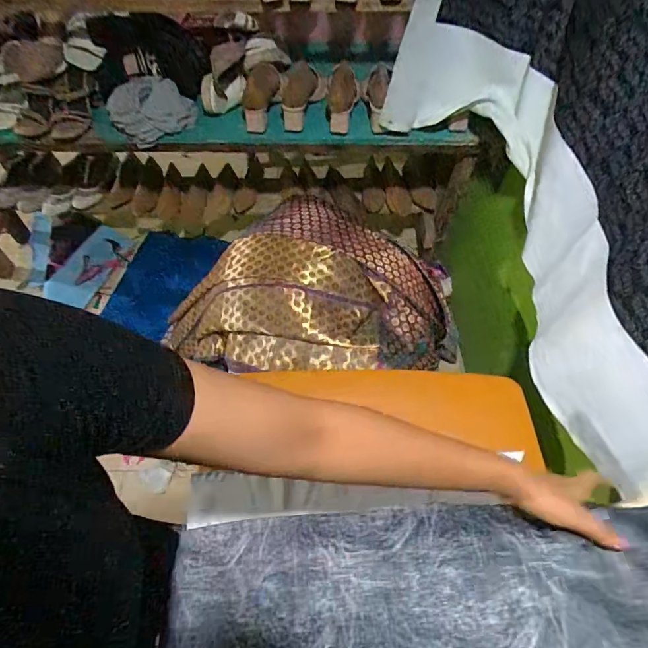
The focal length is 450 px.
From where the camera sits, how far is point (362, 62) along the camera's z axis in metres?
1.321

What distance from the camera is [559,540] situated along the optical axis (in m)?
0.445

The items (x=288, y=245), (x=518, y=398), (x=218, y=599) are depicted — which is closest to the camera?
(x=218, y=599)

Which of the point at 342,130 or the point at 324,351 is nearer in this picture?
the point at 324,351

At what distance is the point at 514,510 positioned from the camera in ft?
1.588

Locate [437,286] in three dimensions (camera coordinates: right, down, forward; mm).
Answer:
(283, -94, 1117)

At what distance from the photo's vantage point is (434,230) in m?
1.536

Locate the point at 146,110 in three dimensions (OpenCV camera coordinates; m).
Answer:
(-0.442, -0.533, 1.121)

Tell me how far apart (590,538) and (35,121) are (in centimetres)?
145.7

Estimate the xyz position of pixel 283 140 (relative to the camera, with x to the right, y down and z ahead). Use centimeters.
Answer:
(-10.7, -48.2, 118.2)

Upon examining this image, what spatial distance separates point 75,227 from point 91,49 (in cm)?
82.2

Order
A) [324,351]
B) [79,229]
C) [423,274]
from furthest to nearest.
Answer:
[79,229] > [423,274] > [324,351]

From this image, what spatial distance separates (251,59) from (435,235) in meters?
0.783

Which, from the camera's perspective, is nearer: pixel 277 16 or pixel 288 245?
pixel 288 245

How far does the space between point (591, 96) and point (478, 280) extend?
801 millimetres

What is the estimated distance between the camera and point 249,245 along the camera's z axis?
1.018m

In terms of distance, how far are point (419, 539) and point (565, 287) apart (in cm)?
53.7

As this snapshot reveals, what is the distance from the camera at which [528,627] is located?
404 millimetres

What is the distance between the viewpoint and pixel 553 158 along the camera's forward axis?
0.902 meters

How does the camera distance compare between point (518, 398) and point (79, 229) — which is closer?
point (518, 398)

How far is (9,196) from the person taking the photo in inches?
61.28

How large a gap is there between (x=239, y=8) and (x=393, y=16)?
383mm

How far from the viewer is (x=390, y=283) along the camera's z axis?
101.1 cm
